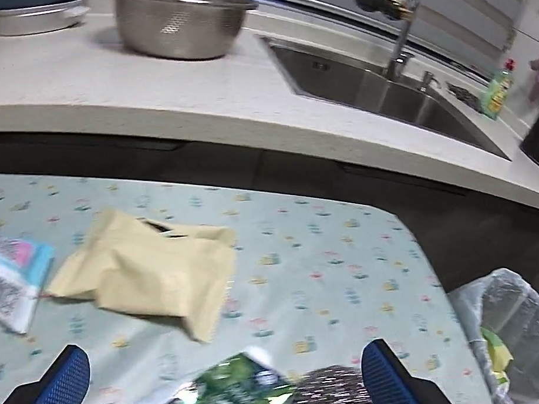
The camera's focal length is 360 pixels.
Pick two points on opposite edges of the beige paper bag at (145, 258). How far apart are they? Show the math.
Actual size ≈ 8.1 cm
Edge pixels: (129, 314), (157, 222)
Size in the image = √((157 − 129)² + (314 − 222)²) = 96 px
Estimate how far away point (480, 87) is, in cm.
96.7
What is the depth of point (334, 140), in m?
0.45
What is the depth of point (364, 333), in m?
0.31
